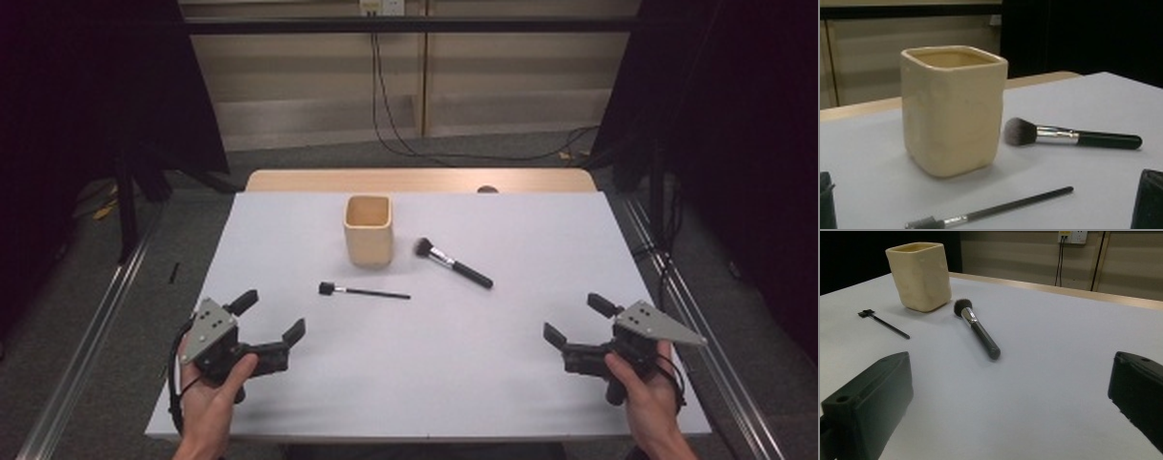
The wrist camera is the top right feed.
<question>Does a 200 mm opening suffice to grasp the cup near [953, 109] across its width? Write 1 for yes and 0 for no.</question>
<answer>1</answer>
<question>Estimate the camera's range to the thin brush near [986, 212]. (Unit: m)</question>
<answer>0.271 m</answer>
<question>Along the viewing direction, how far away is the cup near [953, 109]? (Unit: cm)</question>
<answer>27.0 cm</answer>
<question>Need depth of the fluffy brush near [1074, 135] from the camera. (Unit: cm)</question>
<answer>37.8 cm</answer>
